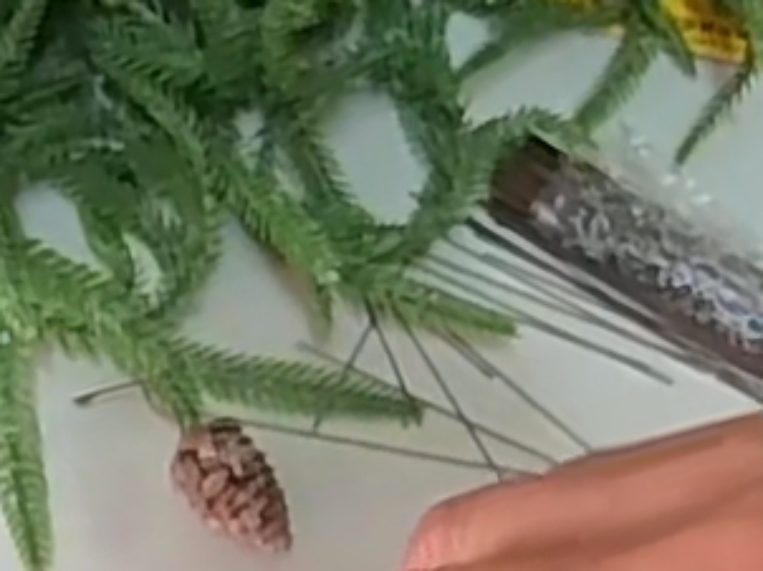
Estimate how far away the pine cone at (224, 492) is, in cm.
36.2
